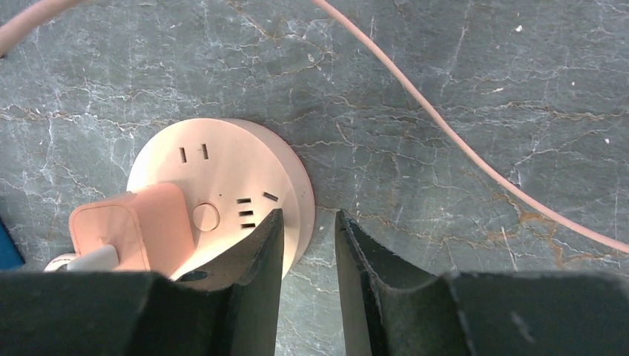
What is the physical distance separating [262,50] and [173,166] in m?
0.078

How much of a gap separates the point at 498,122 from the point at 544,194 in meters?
0.041

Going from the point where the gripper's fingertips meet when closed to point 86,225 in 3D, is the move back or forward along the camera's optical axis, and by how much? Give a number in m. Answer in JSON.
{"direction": "back", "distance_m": 0.031}

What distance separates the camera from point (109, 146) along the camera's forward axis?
210mm

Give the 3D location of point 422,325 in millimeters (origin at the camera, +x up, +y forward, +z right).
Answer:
(-18, 39, 14)

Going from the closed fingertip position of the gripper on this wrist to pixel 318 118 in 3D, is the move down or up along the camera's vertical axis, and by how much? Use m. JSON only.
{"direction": "up", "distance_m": 0.049}

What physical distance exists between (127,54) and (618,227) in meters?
0.277

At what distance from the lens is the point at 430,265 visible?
168mm

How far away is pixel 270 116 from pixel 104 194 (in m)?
0.132

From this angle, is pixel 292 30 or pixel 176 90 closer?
pixel 292 30

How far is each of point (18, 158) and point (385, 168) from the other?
261mm

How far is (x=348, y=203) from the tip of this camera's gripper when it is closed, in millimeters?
32

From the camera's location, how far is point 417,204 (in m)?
0.165

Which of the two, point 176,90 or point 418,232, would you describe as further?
point 176,90

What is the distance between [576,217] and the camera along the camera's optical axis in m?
0.147

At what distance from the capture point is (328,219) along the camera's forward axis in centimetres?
17.8

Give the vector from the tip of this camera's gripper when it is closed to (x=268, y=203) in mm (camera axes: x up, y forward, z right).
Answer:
(5, 7, -20)

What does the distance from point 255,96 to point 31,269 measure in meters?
0.228

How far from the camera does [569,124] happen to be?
0.143m

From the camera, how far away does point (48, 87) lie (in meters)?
0.217

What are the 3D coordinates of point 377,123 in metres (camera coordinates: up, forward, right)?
(0.029, 0.165, 0.033)

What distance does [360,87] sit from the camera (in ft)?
0.539

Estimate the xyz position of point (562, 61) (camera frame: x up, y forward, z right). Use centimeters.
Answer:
(5.2, 14.1, 11.1)

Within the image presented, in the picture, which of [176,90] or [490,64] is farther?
[176,90]

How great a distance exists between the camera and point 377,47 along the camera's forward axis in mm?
159
